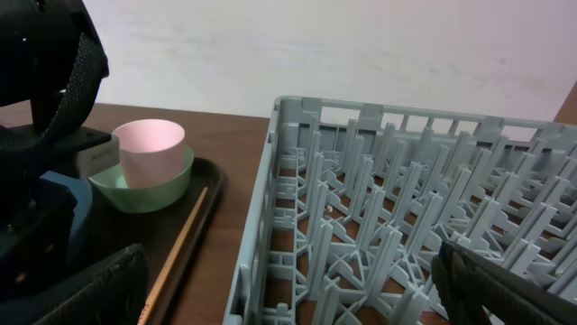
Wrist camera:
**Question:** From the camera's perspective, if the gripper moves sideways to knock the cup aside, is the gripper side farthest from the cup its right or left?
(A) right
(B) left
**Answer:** A

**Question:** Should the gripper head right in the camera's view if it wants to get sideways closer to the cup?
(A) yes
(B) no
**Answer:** B

